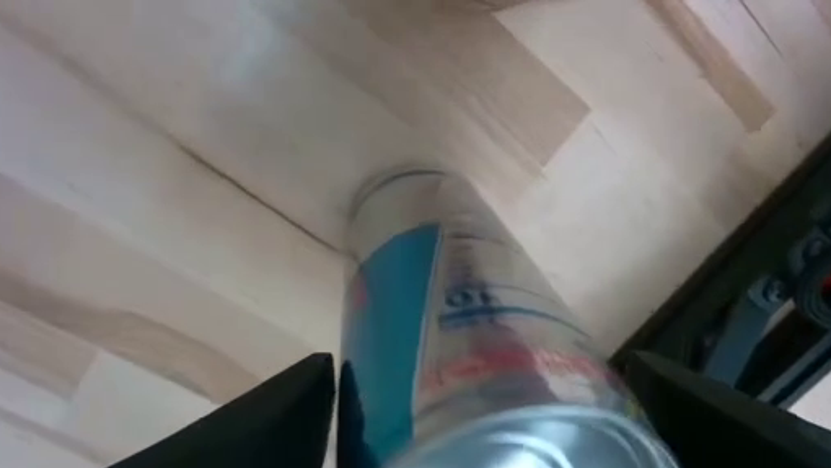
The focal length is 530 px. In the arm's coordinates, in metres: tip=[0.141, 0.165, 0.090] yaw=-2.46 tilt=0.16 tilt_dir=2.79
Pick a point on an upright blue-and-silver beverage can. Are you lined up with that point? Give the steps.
Upright blue-and-silver beverage can: at (478, 406)
Where the gripper would land: (490, 382)
Gap right in the picture ≈ -0.009 m
Gap up in the picture ≈ 0.023 m, ignoring height (the point only appears below the landing spot because of the viewpoint)
Picture right, in the arm's axes = (cos(yaw), sin(yaw)) = (cos(-2.46), sin(-2.46)) = (-0.777, -0.630)
Picture up, in the arm's axes = (-sin(yaw), cos(yaw)) = (0.630, -0.777)
Move = gap right × picture right + gap up × picture up = -0.009 × (-0.777, -0.630) + 0.023 × (0.630, -0.777) = (0.021, -0.012) m
New position = tip + move = (0.141, 0.165) + (0.021, -0.012) = (0.162, 0.153) m
Length of the move = √(0.021² + (-0.012)²) = 0.024 m
Lined up (within 0.02 m)? 0.024 ≥ 0.02, so no
